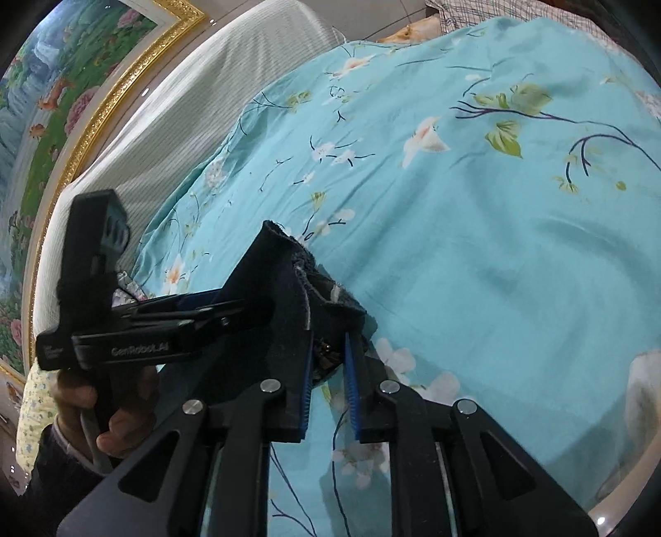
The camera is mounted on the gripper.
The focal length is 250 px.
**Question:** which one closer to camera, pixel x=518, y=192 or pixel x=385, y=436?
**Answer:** Comparing pixel x=518, y=192 with pixel x=385, y=436, the nearer to the camera is pixel x=385, y=436.

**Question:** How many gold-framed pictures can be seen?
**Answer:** One

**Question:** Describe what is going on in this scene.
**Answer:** A hand-held gripper with black arms and blue-lined tips is positioned at a piece of dark fabric, with a second gripper device held by a hand on the left. Below is a light blue cloth printed with white flowers and thin branches, spread over what looks like a bed. A colourful picture in an ornate gold frame is at the upper left.

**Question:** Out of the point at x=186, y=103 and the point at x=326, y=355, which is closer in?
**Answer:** Of the two, the point at x=186, y=103 and the point at x=326, y=355, the one nearest the camera is the point at x=326, y=355.

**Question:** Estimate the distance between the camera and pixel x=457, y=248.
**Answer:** Pixel x=457, y=248 is at a depth of 10.8 centimetres.

